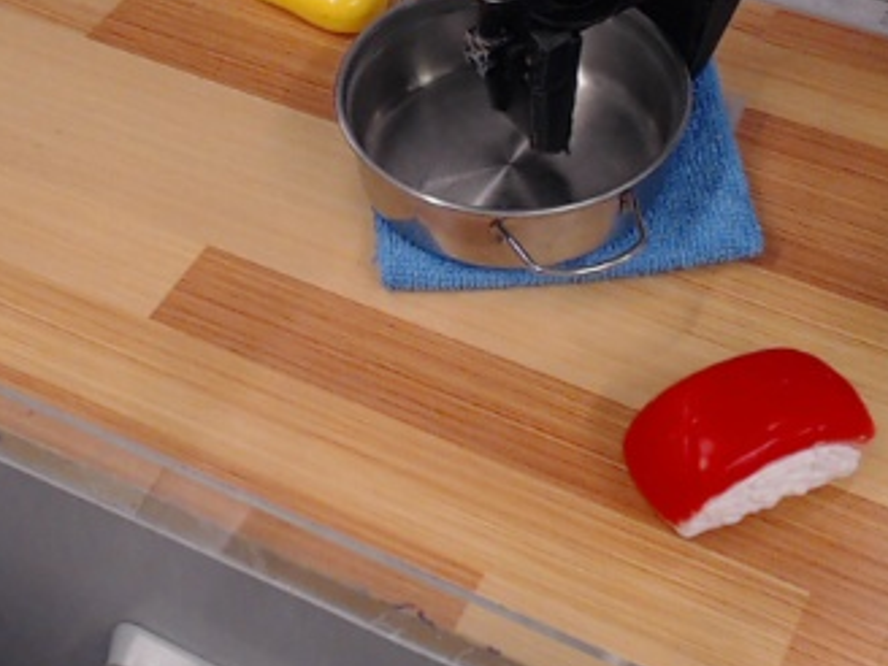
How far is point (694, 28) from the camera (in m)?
0.483
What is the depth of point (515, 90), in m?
0.470
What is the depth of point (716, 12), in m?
0.473
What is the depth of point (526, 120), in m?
0.472
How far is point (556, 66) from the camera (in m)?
0.438
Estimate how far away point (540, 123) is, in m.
0.456
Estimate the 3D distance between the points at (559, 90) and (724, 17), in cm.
6.4
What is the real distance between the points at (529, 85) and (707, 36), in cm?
6.8
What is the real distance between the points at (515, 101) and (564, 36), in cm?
4.4
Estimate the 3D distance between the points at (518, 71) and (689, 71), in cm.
7.2
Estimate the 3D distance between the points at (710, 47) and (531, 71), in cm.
7.4
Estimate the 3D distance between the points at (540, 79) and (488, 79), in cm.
3.1
